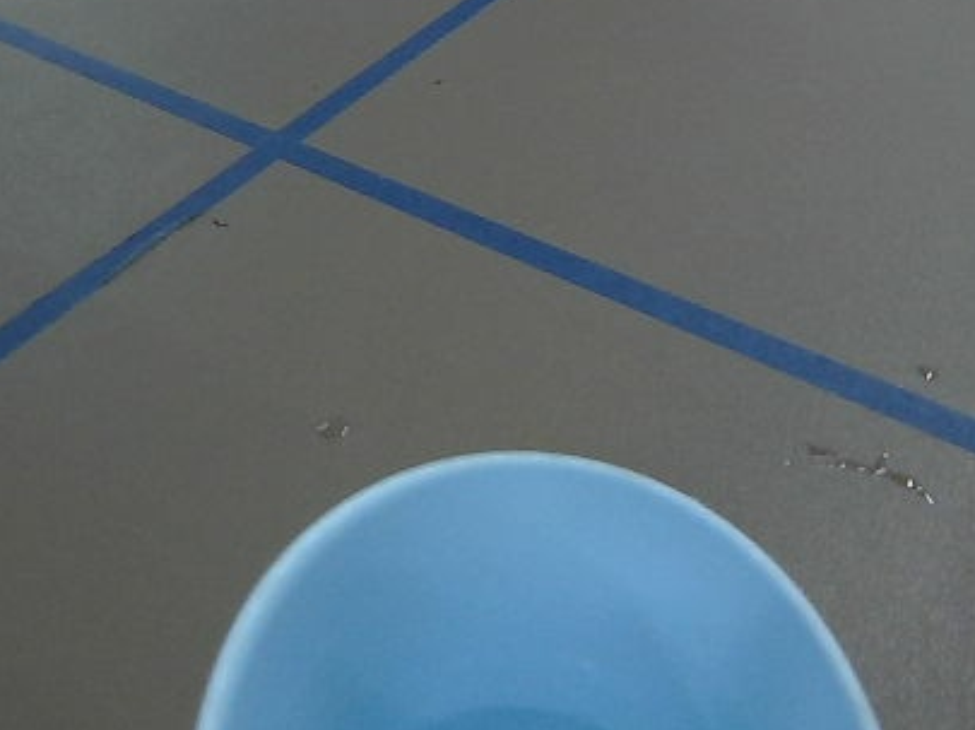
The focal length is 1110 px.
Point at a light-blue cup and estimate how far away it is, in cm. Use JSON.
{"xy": [494, 678], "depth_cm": 17.8}
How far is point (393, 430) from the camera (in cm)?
25.5
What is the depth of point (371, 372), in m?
0.27
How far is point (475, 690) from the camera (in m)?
0.18
